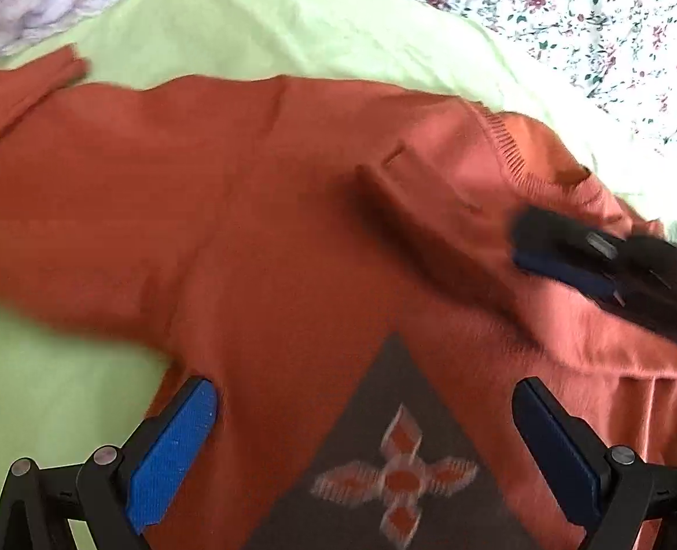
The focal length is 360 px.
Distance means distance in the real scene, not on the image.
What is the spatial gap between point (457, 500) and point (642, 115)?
0.600m

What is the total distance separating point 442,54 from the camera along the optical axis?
0.319 metres

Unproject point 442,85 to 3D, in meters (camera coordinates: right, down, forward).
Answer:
(0.097, -0.184, 0.300)

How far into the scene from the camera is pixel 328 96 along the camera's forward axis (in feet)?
0.771

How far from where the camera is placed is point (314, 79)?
0.242 m

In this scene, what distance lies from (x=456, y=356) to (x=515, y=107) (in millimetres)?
302

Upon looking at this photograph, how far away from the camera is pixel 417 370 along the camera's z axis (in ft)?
0.515

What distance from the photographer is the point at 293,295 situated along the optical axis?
0.505ft

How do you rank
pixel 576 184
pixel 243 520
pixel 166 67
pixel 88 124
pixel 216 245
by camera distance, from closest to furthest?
pixel 243 520 < pixel 216 245 < pixel 88 124 < pixel 166 67 < pixel 576 184

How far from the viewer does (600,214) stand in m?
0.264

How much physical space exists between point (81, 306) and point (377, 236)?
0.147 meters

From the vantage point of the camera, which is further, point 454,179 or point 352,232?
point 454,179

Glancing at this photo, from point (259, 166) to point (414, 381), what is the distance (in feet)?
0.447

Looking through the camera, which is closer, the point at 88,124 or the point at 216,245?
the point at 216,245

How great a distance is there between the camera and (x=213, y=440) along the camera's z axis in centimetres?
11.7

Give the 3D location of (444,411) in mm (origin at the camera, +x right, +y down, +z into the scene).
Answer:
(48, 63, 151)

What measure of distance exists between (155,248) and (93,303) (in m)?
0.037

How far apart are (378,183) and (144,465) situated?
17.3 cm

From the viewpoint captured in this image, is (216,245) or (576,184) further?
(576,184)

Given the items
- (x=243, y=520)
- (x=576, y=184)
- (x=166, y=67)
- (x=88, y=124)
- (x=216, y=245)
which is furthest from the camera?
(x=576, y=184)

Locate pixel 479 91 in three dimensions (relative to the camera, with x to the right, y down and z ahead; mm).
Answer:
(142, -190, 313)

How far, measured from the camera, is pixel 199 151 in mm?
187

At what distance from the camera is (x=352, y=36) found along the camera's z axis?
0.966ft
